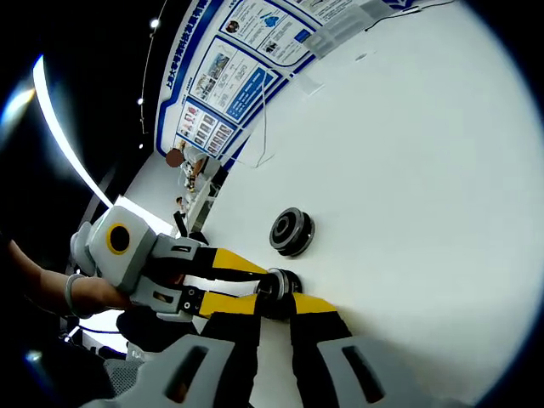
<question>Based on this photo, what's the distance between the wheel near x=274, y=285 and point x=324, y=183?</question>
<answer>roughly 4.3 inches</answer>
<question>The wheel near x=274, y=285 or point x=330, y=116, farther from camera?</question>
<answer>point x=330, y=116</answer>
<question>Determine whether point x=359, y=329 is located at a distance greater than 1 inch from the camera.</question>
<answer>yes</answer>
<question>Relative to the camera, is point x=349, y=243 farther off than point x=324, y=183?</question>
<answer>no</answer>
<question>Point x=349, y=243 and point x=243, y=189: distance?</question>
<answer>roughly 13.5 inches</answer>
<question>For point x=243, y=189 and point x=212, y=308, which is farther from the camera?</question>
<answer>point x=243, y=189</answer>
